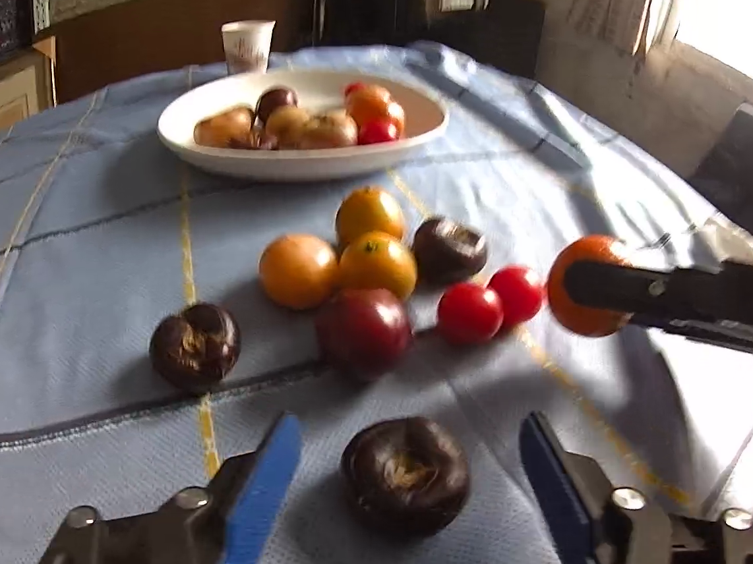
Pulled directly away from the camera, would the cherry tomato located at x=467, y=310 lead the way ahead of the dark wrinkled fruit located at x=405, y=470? yes
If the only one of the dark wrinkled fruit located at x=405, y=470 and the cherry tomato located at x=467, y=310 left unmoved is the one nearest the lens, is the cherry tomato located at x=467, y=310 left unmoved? no
